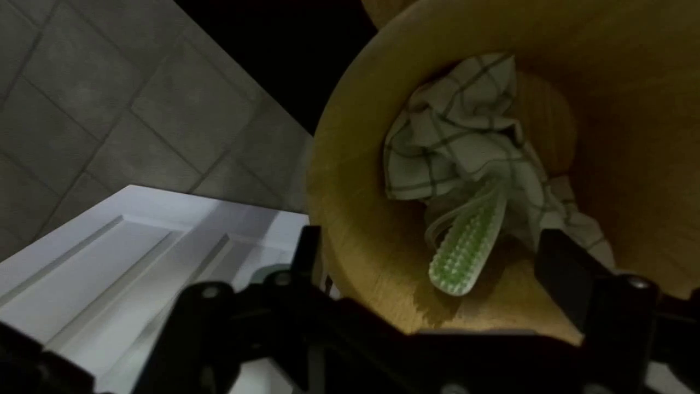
**Question:** Give a pixel on the grey tiled floor, and its distance along the optical axis in cm. If something is missing from the image, reply "n/a".
**Answer:** (137, 104), 126 centimeters

**Question:** 20 centimeters — is pixel (344, 226) closer than that to the camera?
**Answer:** No

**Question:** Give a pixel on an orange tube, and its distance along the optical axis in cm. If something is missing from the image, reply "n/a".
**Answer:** n/a

